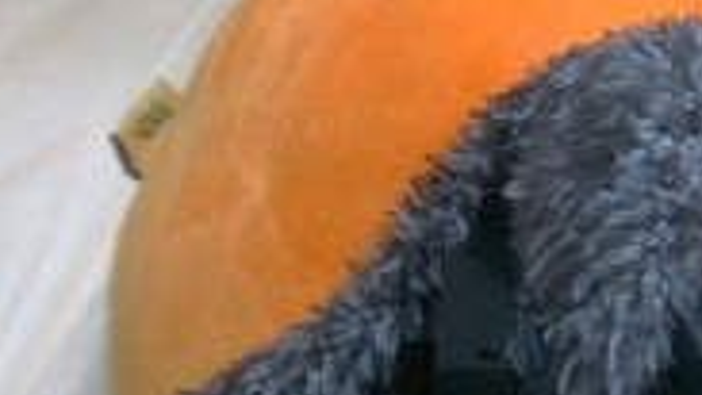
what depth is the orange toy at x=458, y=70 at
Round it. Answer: 13 centimetres
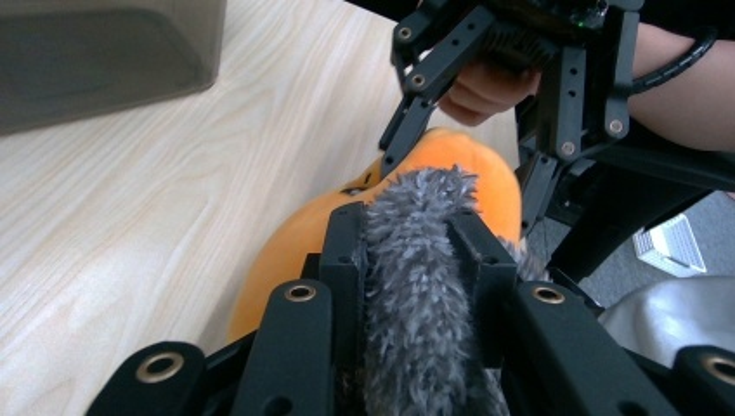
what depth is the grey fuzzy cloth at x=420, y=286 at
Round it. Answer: 8 centimetres
